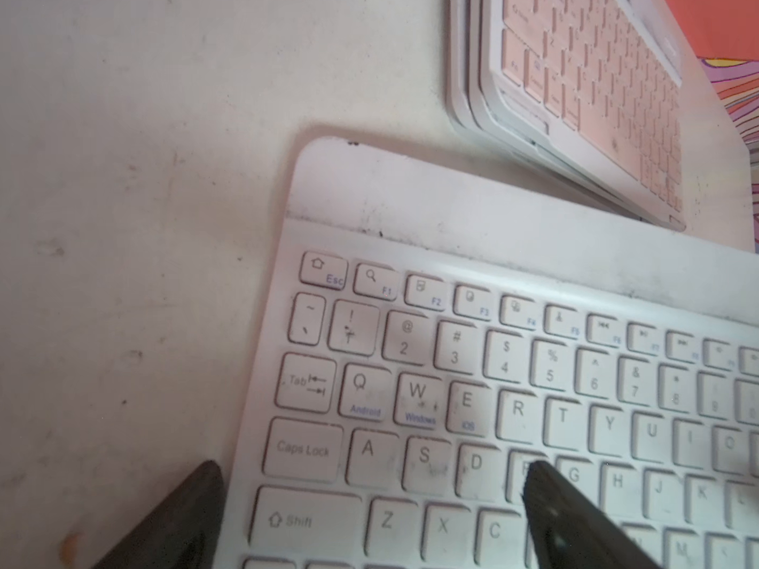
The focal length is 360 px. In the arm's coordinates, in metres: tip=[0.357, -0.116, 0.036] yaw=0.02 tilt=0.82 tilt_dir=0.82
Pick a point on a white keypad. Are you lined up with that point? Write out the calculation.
White keypad: pixel (579, 399)
Going straight down, the gripper lands at: (346, 468)
Offset right in the picture ≈ 0.078 m
Offset up in the picture ≈ 0.013 m
Picture right, in the arm's axes = (cos(yaw), sin(yaw)) = (cos(0.02), sin(0.02)) = (1.000, 0.020)
Picture up, in the arm's axes = (-sin(yaw), cos(yaw)) = (-0.020, 1.000)
Move = offset right * picture right + offset up * picture up = 0.078 * (1.000, 0.020) + 0.013 * (-0.020, 1.000) = (0.078, 0.015) m
New position = tip + move = (0.357, -0.116) + (0.078, 0.015) = (0.435, -0.101) m
Length of the move = sqrt(0.078^2 + 0.015^2) = 0.079 m
Lined up (within 0.02 m)? 0.079 >= 0.02, so no
